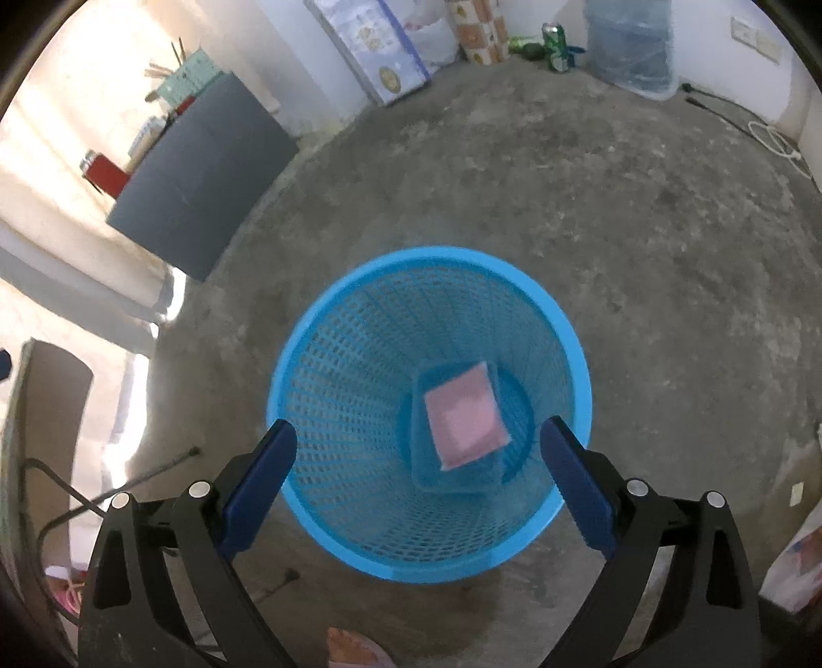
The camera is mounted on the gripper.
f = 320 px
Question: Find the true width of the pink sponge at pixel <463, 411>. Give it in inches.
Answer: approx. 3.2 in

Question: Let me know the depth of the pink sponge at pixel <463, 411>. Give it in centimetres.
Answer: approx. 34.9 cm

